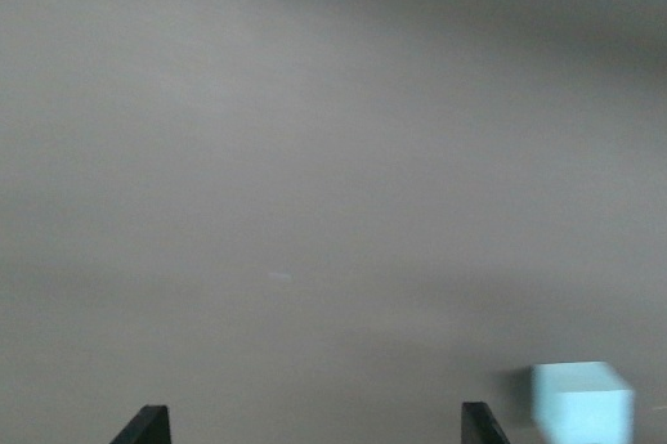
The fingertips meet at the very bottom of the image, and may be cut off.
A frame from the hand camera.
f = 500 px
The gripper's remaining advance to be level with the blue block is 26.6 cm.
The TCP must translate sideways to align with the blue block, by 21.7 cm to the right.
